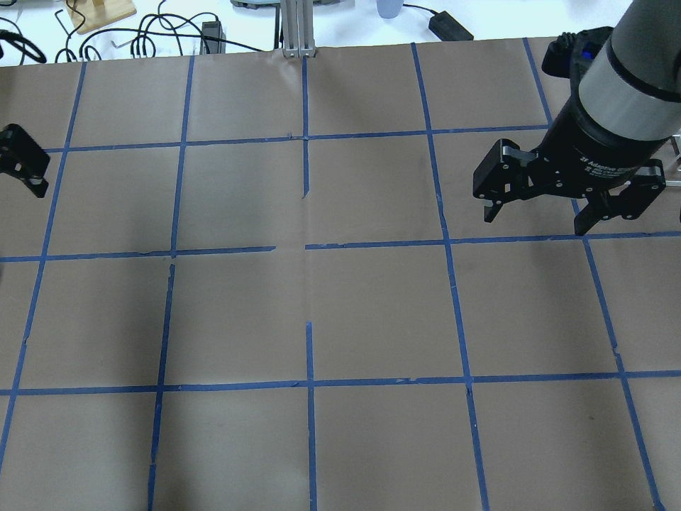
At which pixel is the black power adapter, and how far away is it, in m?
(213, 40), 1.186 m
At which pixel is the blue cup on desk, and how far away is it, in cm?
(386, 8), 118.8 cm
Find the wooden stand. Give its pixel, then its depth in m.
(86, 15), 1.259 m
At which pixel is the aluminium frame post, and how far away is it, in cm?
(297, 15), 97.0 cm
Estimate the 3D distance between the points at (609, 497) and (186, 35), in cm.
124.7
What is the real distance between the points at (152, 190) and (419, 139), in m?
0.53
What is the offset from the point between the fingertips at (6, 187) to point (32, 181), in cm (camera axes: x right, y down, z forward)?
4.9, -0.2, -3.4
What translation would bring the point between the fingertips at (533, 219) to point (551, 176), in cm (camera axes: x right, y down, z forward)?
-2.4, -3.2, -8.5
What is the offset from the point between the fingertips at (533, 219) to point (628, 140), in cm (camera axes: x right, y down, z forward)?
-0.1, -4.8, -15.0
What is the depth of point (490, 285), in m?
0.83
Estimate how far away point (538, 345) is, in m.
0.79
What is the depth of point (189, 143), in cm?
99.3
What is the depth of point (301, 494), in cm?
71.7
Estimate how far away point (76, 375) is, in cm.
80.5
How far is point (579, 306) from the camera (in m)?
0.81
